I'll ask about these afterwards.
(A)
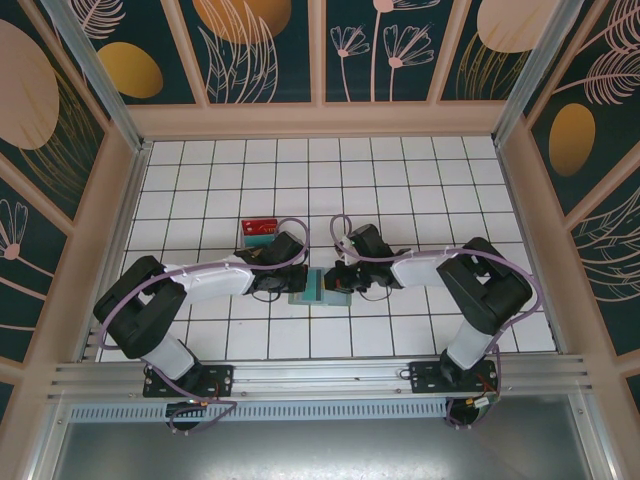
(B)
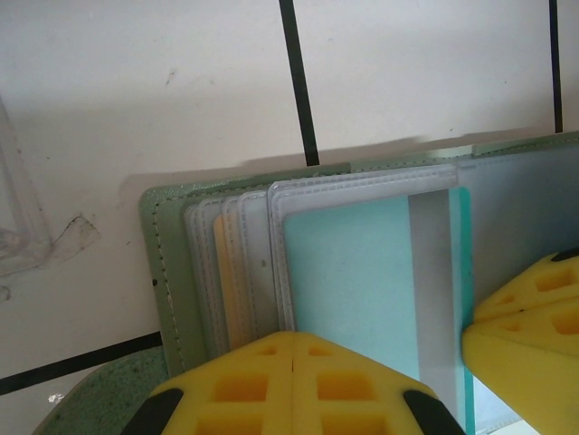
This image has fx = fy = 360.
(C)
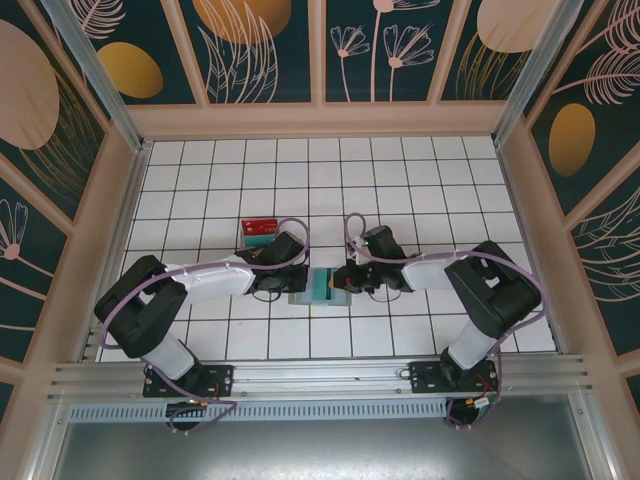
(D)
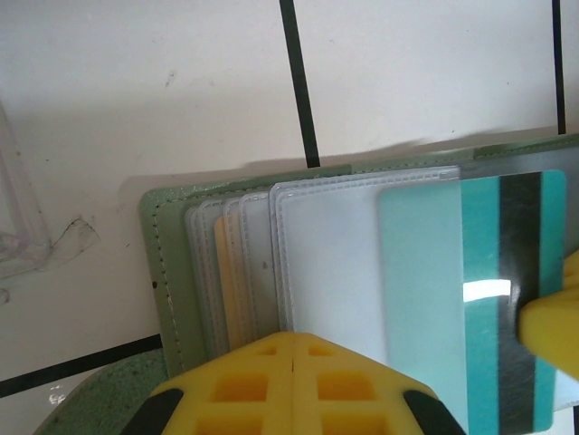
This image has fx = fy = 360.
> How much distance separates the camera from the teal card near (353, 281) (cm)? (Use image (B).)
Roughly 9.7cm from the viewpoint.
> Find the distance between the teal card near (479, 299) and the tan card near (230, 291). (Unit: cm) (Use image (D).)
It's about 7.4cm.
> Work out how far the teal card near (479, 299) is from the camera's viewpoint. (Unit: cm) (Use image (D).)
The teal card near (479, 299) sits about 10.6cm away.
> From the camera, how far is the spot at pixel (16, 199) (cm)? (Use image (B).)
That's 7.9cm.
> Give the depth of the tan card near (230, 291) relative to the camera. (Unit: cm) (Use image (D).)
The camera is 8.8cm from the tan card near (230, 291).
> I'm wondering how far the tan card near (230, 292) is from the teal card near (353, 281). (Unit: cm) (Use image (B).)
approx 3.3cm
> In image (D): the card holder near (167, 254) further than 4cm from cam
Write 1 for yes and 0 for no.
1
